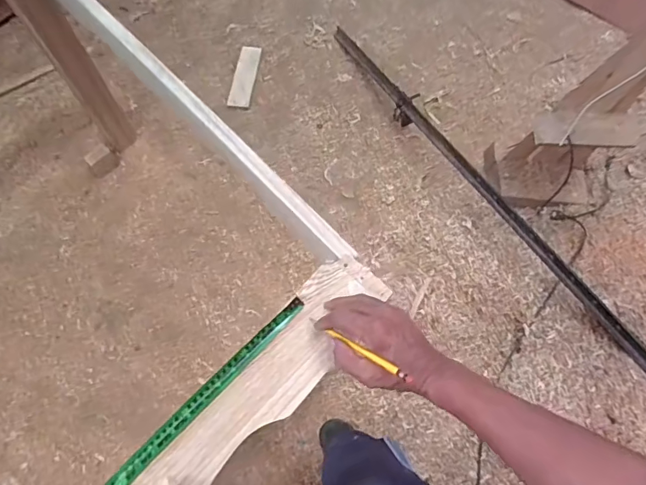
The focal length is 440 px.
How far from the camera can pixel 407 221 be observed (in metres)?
1.489

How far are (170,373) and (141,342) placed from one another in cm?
13.3

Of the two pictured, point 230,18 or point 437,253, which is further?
point 230,18

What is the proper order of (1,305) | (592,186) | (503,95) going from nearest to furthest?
(1,305) < (592,186) < (503,95)

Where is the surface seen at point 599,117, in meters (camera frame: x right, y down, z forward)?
(0.742, -0.335, 1.175)

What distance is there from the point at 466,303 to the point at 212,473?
990 mm

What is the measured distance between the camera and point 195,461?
21.02 inches

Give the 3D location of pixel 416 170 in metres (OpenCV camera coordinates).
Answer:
(0.330, -0.254, 1.547)

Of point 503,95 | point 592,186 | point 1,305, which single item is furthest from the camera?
point 503,95

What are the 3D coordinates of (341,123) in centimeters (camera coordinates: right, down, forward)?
(7.0, -43.6, 160.9)

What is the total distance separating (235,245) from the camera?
143.8 cm

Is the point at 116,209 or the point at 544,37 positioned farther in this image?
the point at 544,37

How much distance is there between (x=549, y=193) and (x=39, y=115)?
1737 millimetres

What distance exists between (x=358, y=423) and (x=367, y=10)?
1.519 m

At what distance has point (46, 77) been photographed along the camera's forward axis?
155.5 centimetres

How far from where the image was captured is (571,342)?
1.148m

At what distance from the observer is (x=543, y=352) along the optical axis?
1.163 m

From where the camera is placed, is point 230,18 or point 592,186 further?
point 230,18

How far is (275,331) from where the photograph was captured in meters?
0.582

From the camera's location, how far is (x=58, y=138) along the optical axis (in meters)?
1.496

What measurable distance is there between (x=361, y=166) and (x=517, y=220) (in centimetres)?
55.4

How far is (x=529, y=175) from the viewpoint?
4.634ft

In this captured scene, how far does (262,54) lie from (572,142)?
3.640 ft
